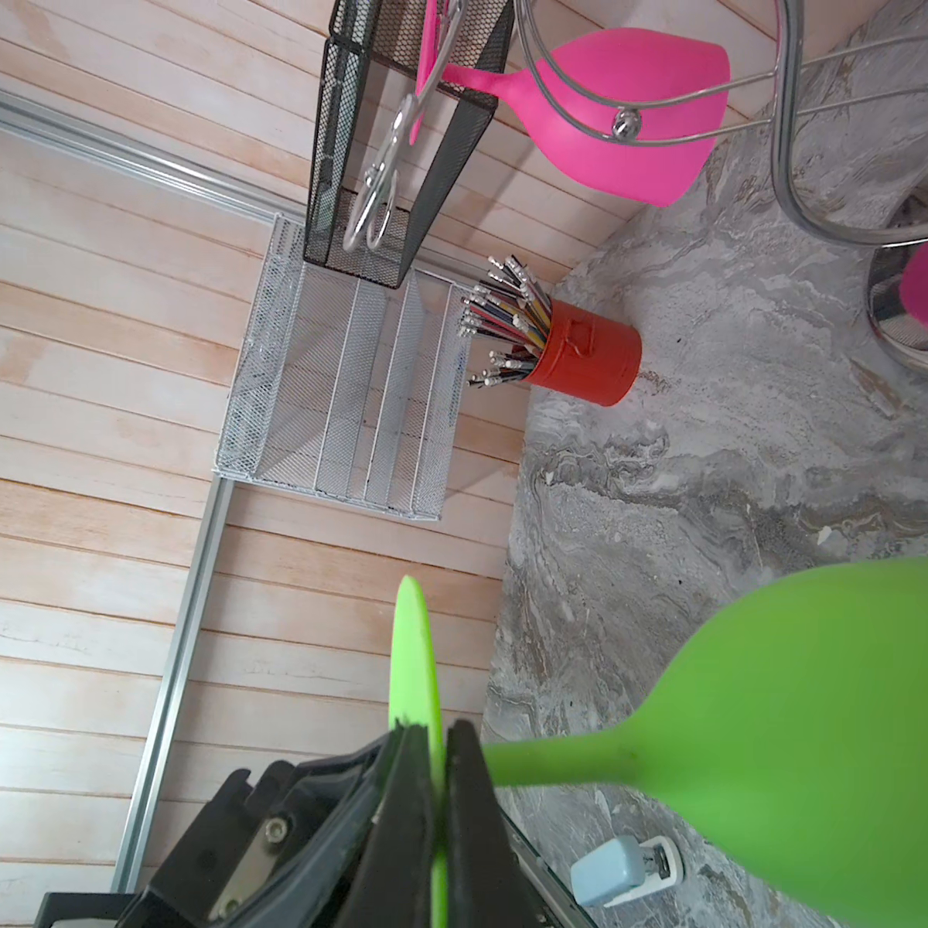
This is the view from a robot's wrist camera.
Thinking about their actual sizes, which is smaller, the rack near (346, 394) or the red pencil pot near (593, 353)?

red pencil pot

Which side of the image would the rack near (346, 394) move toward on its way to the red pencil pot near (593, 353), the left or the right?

right

